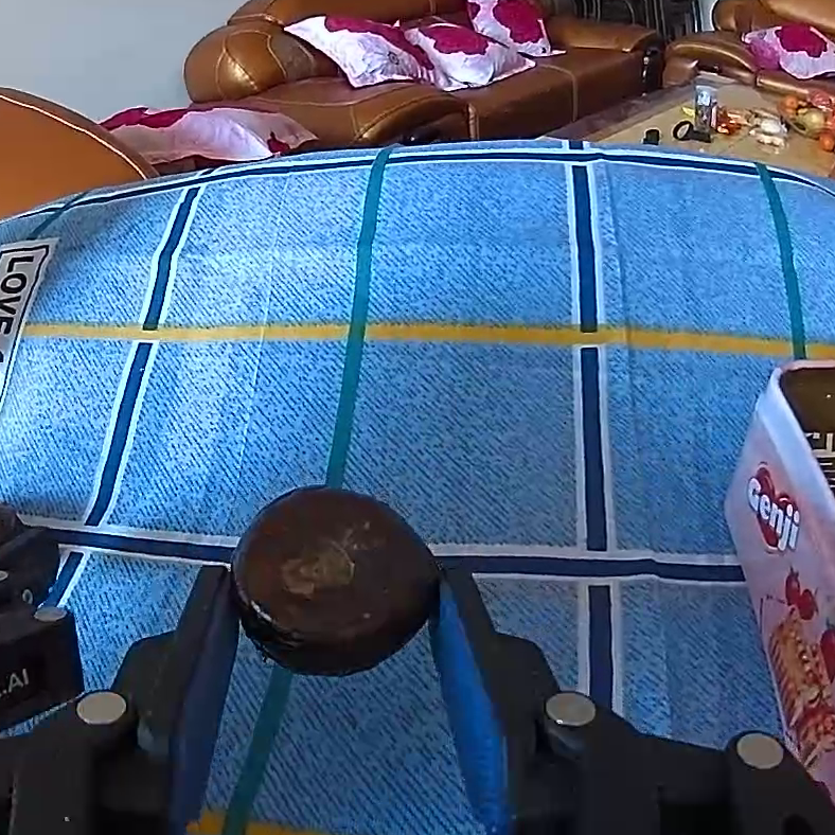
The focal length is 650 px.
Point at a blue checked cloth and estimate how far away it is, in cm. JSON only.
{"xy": [535, 342], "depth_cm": 20.7}
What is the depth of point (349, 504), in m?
0.123
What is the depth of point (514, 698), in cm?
7.8
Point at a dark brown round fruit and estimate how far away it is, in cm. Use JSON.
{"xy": [335, 582], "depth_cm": 11.1}
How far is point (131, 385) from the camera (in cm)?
23.0
